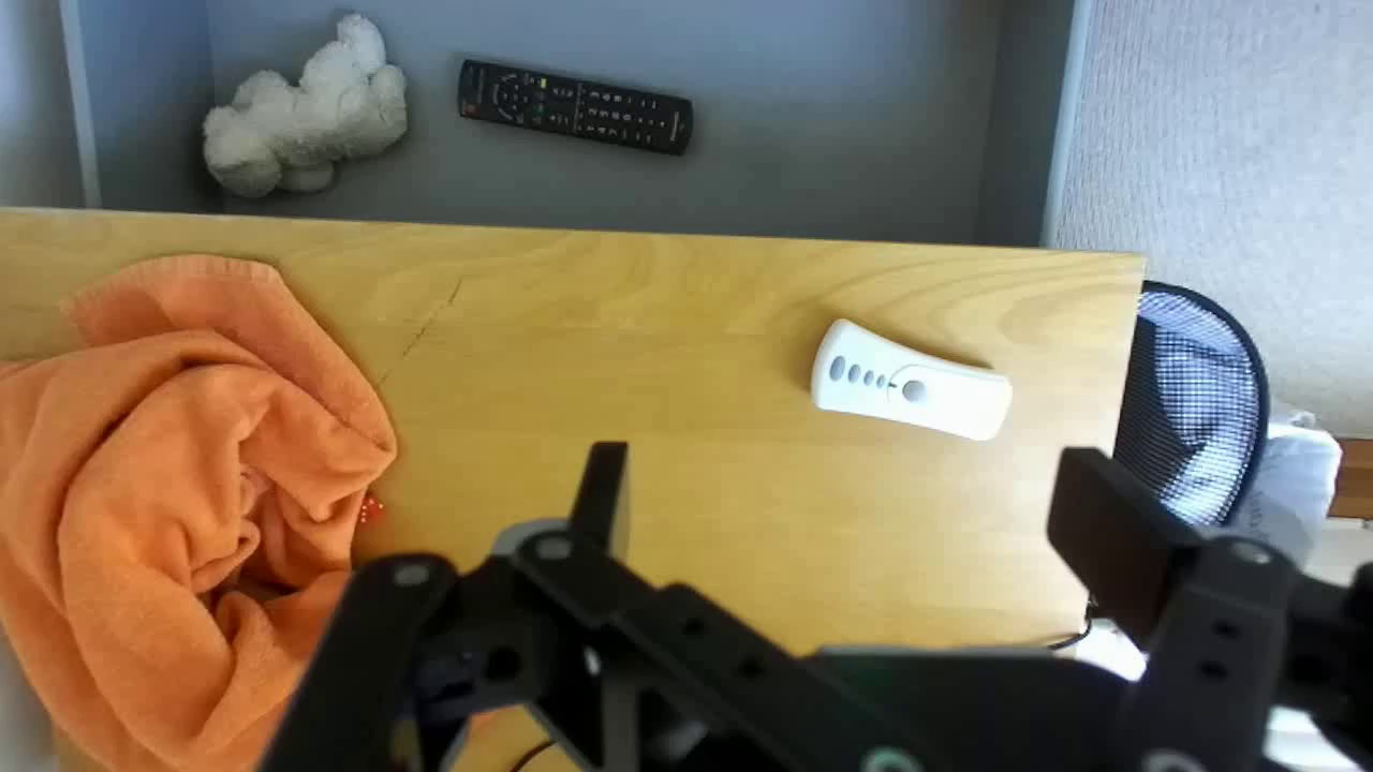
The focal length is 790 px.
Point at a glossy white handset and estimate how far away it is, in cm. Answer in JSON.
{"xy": [944, 394], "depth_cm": 53.0}
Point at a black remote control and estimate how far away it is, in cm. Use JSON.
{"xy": [576, 107], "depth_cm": 70.4}
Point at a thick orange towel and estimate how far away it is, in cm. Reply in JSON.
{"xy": [138, 461], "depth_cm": 46.5}
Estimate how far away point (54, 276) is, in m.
0.53
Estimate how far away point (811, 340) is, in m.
0.55
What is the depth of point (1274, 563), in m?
0.11
